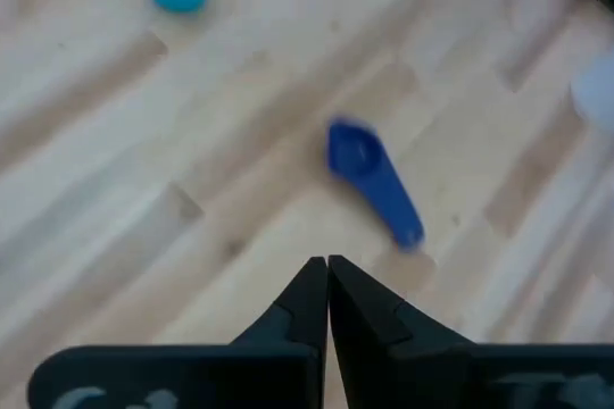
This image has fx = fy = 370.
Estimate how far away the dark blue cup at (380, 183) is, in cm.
33.3
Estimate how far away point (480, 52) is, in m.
0.44
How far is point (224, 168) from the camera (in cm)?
31.8
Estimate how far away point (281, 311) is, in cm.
7.0
